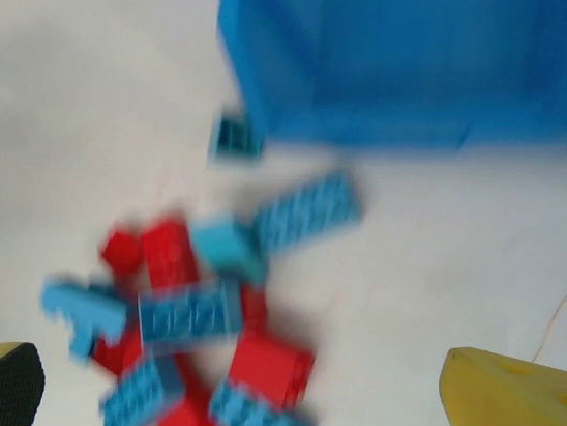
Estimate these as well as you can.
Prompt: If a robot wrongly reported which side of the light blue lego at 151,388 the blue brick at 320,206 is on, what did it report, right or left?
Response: left

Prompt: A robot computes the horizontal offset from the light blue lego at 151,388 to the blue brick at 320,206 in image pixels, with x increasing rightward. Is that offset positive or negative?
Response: positive

